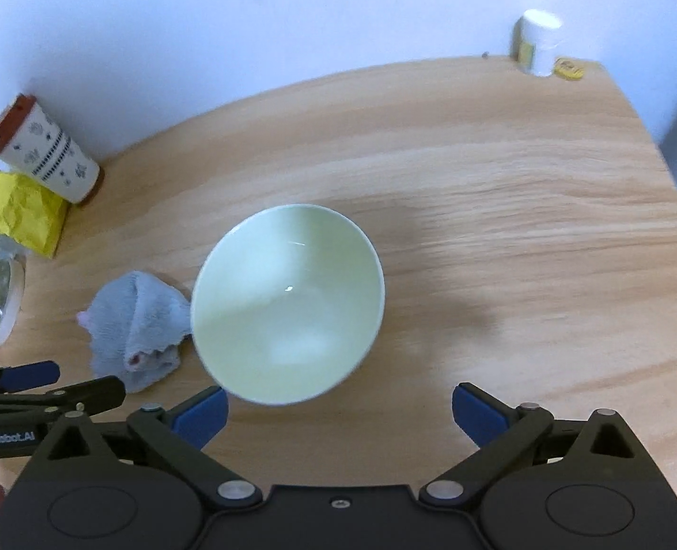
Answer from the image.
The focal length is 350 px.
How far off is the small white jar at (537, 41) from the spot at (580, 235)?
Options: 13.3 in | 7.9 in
7.9 in
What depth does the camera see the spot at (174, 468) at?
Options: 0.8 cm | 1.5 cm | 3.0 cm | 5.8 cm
5.8 cm
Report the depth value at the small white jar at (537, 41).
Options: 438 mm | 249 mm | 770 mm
249 mm
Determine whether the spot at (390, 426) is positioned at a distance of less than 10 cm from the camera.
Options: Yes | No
No
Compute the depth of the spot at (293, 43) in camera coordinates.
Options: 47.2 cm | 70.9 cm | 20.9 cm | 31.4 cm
31.4 cm
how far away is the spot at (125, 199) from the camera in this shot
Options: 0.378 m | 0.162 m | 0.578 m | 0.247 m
0.378 m
